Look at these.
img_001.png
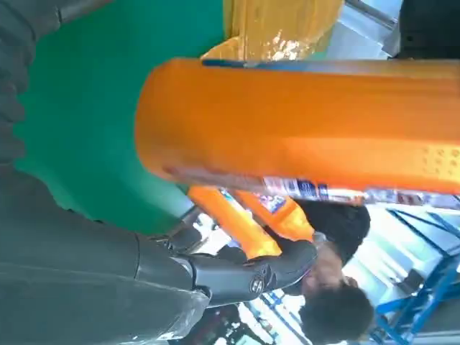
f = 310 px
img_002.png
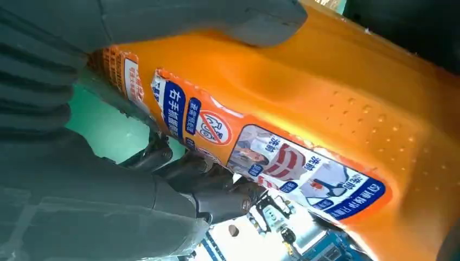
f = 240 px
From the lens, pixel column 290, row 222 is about 313 cm away.
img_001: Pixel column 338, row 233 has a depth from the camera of 107 cm.
